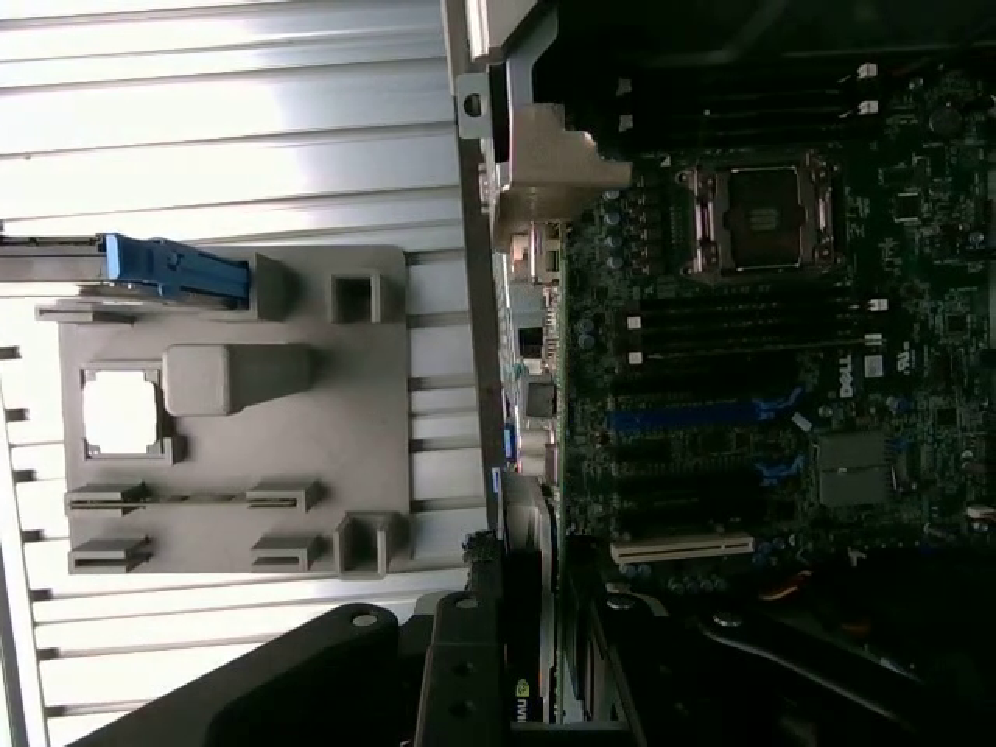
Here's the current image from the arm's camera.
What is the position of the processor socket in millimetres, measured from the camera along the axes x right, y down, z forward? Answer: (161, -103, 366)
